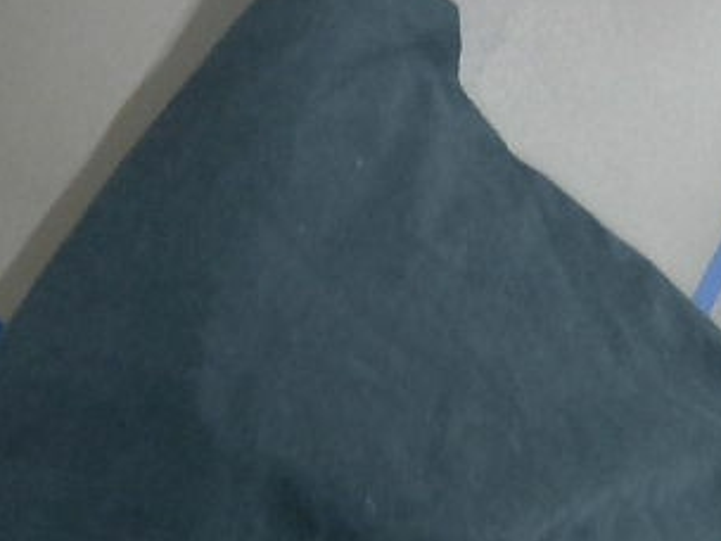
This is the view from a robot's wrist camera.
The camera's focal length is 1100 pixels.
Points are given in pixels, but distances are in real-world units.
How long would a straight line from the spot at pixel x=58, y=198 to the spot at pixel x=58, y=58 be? 30 mm
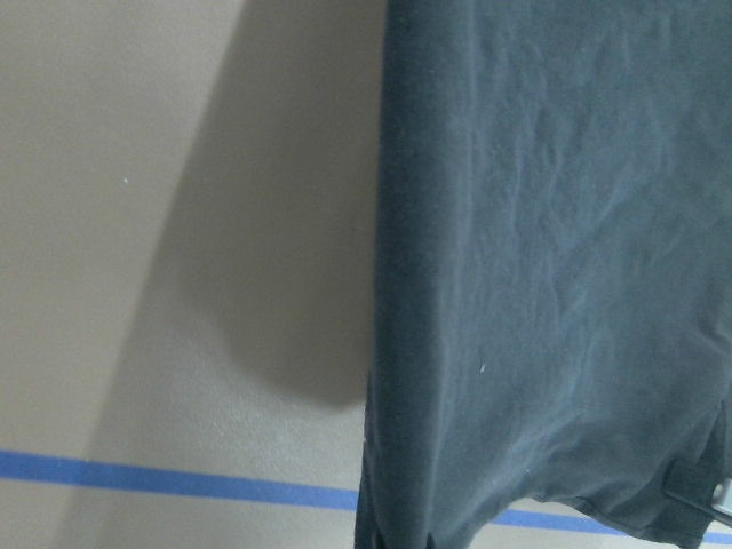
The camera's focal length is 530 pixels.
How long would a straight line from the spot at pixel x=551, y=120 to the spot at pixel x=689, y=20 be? 100 mm
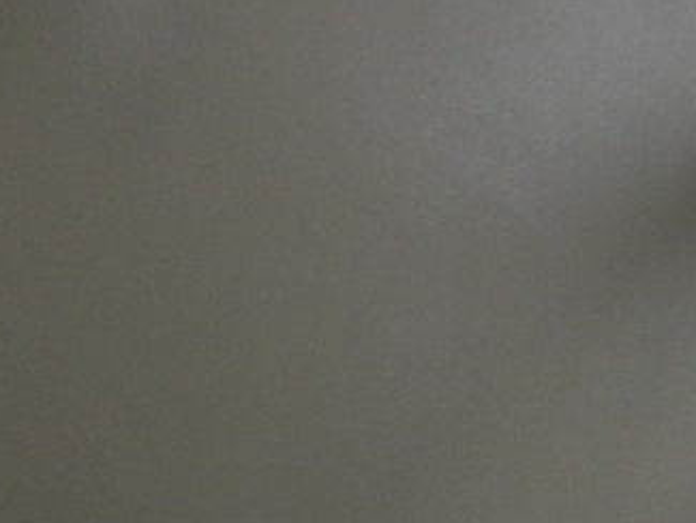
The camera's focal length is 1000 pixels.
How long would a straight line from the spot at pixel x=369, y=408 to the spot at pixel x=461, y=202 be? 86 mm
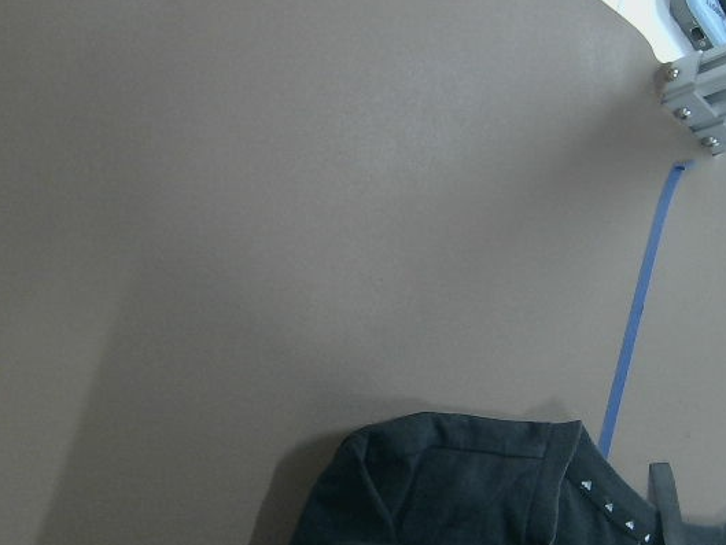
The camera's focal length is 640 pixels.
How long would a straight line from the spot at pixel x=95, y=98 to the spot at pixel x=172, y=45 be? 38 mm
